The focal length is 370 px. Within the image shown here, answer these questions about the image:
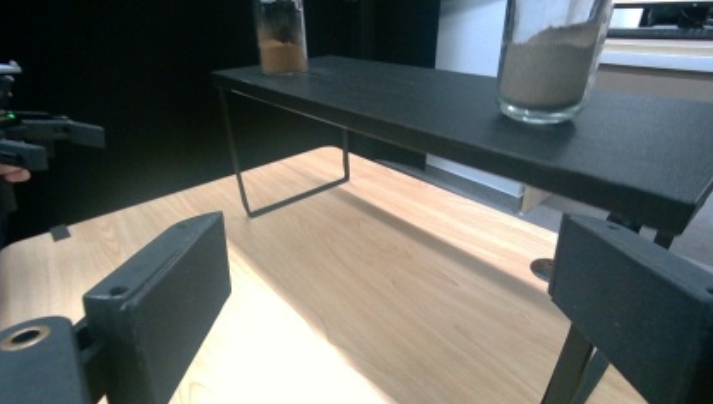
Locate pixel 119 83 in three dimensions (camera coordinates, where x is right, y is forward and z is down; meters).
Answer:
(-0.625, 0.975, -0.314)

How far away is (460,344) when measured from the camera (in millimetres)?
417

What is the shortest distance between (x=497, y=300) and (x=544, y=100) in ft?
1.01

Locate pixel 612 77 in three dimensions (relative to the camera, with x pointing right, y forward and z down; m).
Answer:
(0.986, 1.427, -0.479)

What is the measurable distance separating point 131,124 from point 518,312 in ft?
3.49

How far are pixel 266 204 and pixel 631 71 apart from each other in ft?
4.76

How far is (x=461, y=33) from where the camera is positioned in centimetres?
187.0

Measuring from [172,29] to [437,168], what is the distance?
1588mm

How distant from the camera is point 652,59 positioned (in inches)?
51.11

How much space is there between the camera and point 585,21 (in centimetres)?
22.4

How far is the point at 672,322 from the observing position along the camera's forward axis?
0.210 ft

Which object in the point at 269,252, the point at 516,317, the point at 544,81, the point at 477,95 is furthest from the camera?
the point at 269,252

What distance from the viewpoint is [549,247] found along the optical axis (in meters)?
0.58

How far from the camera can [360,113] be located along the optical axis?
30.4 centimetres

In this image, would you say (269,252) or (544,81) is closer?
(544,81)

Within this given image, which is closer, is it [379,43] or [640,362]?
[640,362]

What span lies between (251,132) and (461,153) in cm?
111.2

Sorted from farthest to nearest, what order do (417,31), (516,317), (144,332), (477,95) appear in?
(417,31)
(516,317)
(477,95)
(144,332)

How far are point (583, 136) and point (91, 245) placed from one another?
702 mm

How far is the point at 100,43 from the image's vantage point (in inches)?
36.06

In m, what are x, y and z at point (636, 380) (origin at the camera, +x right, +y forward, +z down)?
(0.055, 0.072, 0.035)

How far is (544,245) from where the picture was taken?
58.5cm

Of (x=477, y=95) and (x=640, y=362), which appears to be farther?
(x=477, y=95)
